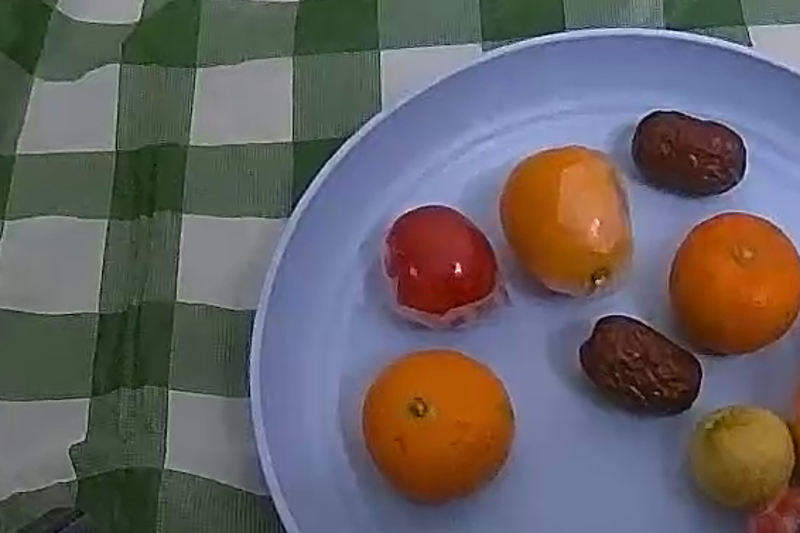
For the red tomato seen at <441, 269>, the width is 3 cm.
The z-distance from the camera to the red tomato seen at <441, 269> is 28 cm.
